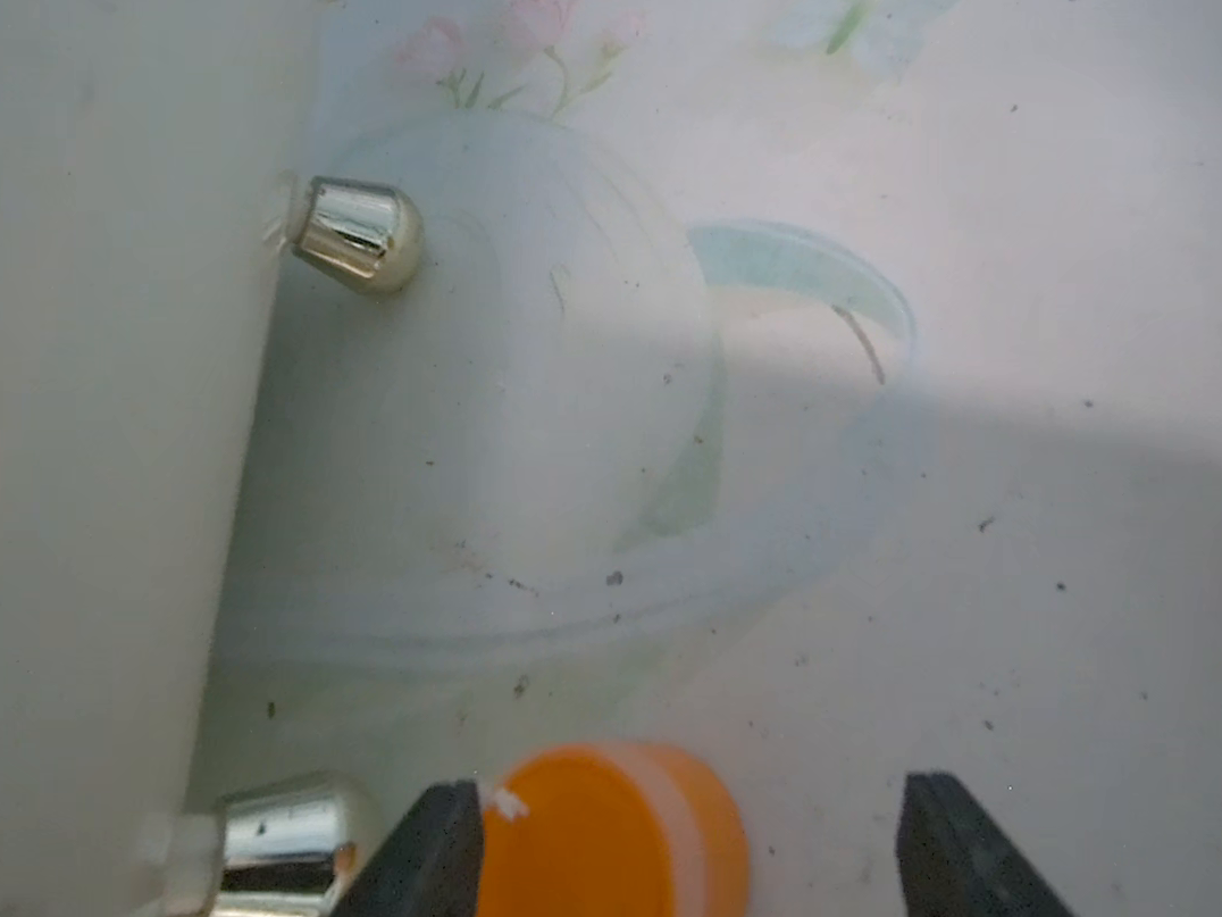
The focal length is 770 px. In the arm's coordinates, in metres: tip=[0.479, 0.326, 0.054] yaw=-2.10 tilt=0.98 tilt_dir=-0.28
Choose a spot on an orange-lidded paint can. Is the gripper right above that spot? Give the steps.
Orange-lidded paint can: at (607, 883)
Where the gripper would land: (739, 807)
Error right in the picture ≈ -0.010 m
Error up in the picture ≈ -0.008 m
Picture right, in the arm's axes = (cos(yaw), sin(yaw)) = (cos(-2.10), sin(-2.10)) = (-0.505, -0.863)
Picture up, in the arm's axes = (-sin(yaw), cos(yaw)) = (0.863, -0.505)
Move = error right * picture right + error up * picture up = -0.010 * (-0.505, -0.863) + (-0.008) * (0.863, -0.505) = (-0.002, 0.013) m
Target = tip + move = (0.479, 0.326) + (-0.002, 0.013) = (0.477, 0.339) m
Distance to move = sqrt((-0.002)^2 + 0.013^2) = 0.013 m
Lined up (within 0.02 m)? 0.013 < 0.02, so yes
